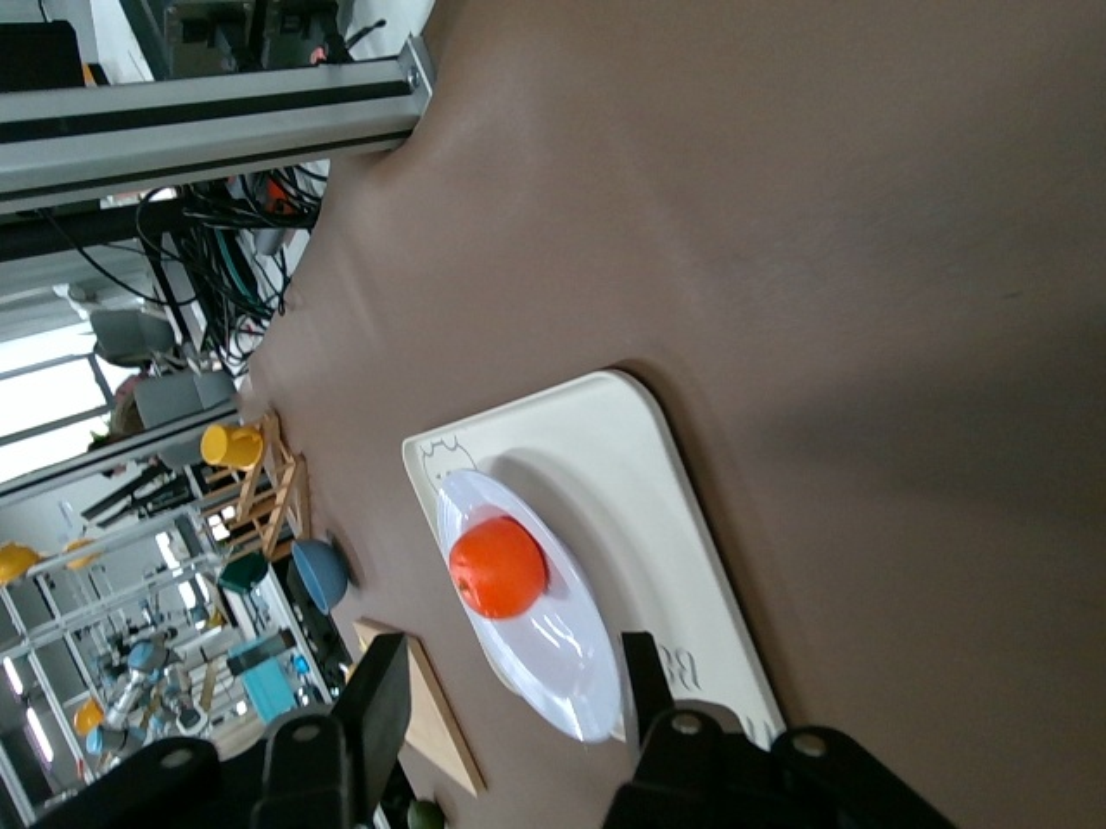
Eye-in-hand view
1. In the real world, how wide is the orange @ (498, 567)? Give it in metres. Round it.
0.07m.
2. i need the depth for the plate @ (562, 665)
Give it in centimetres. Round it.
56cm.
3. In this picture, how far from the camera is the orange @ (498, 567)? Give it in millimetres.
479mm.
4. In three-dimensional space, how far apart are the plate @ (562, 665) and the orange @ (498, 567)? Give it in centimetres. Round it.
13cm.
